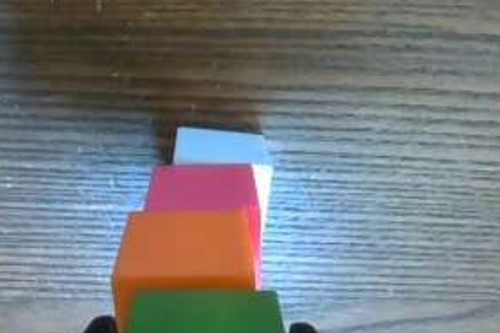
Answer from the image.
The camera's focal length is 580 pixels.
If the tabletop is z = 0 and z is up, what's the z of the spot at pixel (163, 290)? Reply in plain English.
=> Relative to the tabletop, the height of the spot at pixel (163, 290) is 3.2 inches.
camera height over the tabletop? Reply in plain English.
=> The camera is 6.5 inches above the tabletop.
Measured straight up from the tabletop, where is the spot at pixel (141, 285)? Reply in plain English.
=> The spot at pixel (141, 285) is 3.2 inches above the tabletop.
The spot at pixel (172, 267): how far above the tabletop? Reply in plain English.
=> Measured up from the tabletop, the spot at pixel (172, 267) is at 3.1 inches.
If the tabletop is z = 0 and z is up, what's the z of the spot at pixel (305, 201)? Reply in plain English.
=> The spot at pixel (305, 201) is 0.0 inches above the tabletop.
